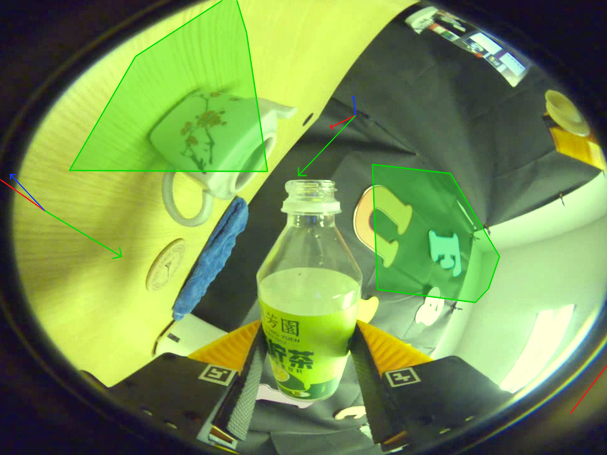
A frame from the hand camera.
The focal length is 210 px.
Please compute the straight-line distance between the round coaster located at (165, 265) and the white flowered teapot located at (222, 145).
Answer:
258 millimeters
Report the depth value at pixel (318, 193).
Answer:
106 millimeters
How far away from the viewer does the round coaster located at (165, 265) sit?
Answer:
250 millimeters
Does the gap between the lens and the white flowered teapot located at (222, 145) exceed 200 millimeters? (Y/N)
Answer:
N
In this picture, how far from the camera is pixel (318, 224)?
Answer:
108 millimeters
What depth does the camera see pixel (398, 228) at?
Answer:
868 millimeters
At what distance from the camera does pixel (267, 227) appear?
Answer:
672 millimeters
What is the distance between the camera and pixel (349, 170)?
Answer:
808 millimeters
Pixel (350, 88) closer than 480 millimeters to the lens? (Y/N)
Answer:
N
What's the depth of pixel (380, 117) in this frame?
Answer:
764 millimeters
